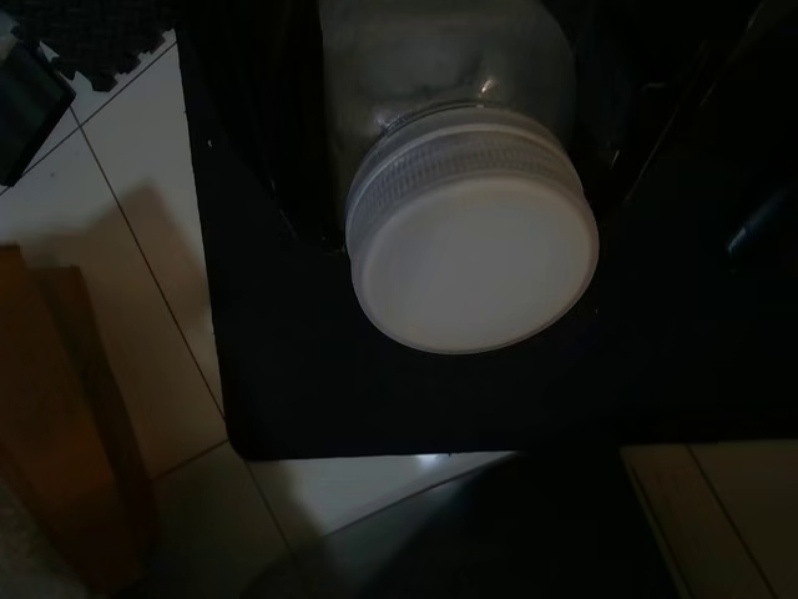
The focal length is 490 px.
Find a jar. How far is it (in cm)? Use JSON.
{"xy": [464, 211], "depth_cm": 6.0}
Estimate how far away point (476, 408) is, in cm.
62.0
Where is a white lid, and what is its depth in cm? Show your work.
Pixel: (471, 236)
Endpoints: (351, 274), (580, 188)
Apparent span = √((580 − 351)² + (274 − 188)²) = 245 px
Real span ≈ 3.2 cm
Distance from the camera = focal length × real span ÷ apparent span = 490 × 3.2 ÷ 245 = 6.4 cm
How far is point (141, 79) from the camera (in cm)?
73.9
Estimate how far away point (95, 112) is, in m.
0.766
